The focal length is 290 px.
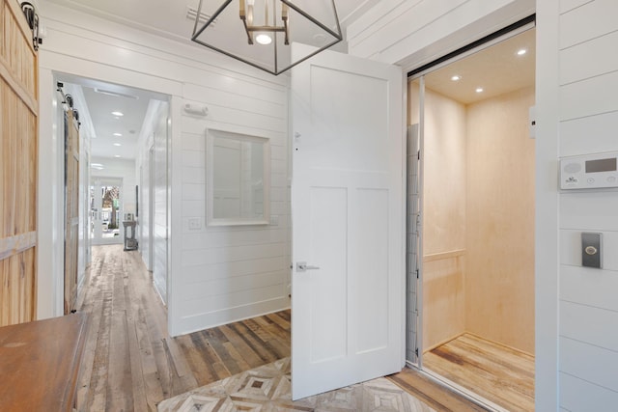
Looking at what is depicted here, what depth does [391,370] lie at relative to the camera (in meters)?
2.21

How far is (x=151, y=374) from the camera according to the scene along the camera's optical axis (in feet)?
7.22

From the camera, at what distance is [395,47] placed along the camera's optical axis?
7.16 ft

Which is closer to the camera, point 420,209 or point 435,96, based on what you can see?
point 420,209

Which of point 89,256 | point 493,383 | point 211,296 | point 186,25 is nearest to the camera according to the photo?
point 493,383

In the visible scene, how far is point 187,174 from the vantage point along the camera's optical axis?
297 cm

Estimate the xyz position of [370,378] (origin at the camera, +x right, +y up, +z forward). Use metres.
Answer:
(0.45, -1.27, 2.13)

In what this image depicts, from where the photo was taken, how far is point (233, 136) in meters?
3.25

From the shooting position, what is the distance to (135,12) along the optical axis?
2.43 m

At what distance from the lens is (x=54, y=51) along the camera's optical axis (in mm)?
2287

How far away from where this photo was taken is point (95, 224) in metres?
9.45

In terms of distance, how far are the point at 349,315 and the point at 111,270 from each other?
18.3ft

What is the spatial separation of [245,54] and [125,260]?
19.1ft

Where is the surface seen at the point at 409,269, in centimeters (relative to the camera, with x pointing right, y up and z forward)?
(82, -52, 234)

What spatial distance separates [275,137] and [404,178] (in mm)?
1796

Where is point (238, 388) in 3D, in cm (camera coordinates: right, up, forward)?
(-50, -130, 205)

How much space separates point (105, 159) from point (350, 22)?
395 inches

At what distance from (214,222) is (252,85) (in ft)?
5.36

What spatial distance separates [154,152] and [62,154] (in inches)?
80.4

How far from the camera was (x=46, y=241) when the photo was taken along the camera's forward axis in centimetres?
227

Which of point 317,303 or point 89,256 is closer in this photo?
point 317,303

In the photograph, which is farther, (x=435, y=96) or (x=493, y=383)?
(x=435, y=96)

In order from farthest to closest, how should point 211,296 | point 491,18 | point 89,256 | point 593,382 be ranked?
point 89,256, point 211,296, point 491,18, point 593,382
